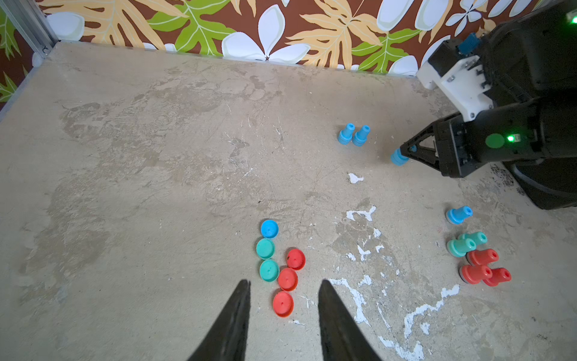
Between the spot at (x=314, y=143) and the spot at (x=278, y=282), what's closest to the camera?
spot at (x=278, y=282)
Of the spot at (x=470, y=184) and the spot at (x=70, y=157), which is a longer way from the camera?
spot at (x=470, y=184)
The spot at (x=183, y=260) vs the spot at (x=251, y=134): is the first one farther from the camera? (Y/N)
N
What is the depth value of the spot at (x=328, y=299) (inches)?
3.2
